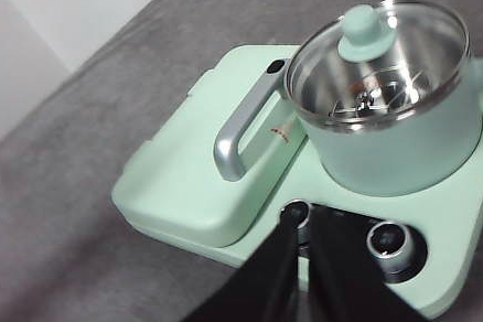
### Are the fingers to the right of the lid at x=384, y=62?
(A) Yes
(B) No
B

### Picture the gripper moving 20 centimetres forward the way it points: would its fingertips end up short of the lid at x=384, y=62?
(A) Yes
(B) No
A

